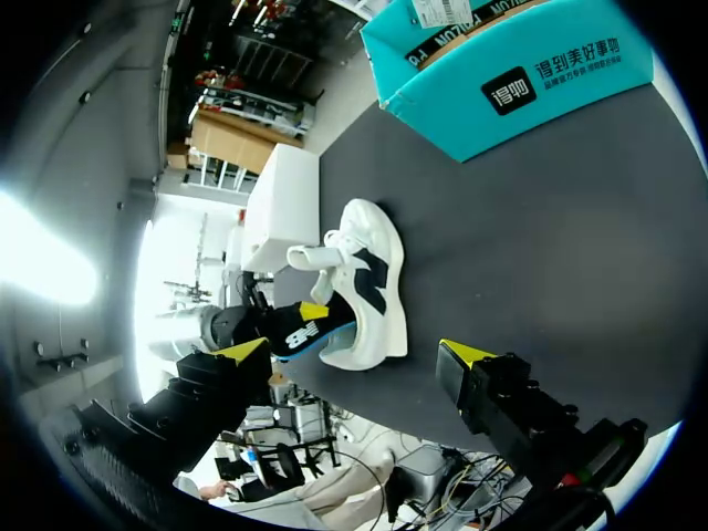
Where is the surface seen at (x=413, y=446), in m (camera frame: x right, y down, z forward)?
(0.349, 1.128, 1.061)

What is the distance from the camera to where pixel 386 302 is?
0.34 meters

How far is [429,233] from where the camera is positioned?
0.33 m

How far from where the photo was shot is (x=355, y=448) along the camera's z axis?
4.803 ft

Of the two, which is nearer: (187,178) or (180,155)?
(180,155)

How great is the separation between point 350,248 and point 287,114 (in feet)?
11.63

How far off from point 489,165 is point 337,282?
0.872 feet

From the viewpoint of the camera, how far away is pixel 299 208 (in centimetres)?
59.3

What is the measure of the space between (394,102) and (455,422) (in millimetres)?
400

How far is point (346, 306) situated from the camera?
13.40 inches

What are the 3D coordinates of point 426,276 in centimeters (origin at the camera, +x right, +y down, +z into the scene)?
(10.3, 2.2, 33.1)

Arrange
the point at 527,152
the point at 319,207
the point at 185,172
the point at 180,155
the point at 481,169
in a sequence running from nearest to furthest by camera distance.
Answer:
the point at 527,152 → the point at 481,169 → the point at 319,207 → the point at 180,155 → the point at 185,172

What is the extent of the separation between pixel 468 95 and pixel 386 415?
0.48 metres

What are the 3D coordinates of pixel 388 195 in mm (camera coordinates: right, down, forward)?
(61, -120, 415)

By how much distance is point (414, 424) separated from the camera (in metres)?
0.30

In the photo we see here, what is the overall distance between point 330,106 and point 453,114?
3110 mm

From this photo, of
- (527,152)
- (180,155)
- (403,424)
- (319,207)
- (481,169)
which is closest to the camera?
(527,152)

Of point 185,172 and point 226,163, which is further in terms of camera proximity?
point 185,172

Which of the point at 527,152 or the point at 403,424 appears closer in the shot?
the point at 527,152

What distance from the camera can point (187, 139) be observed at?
3075 millimetres

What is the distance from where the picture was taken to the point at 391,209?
406 mm

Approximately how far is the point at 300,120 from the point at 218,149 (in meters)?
1.37

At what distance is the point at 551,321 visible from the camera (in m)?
0.18
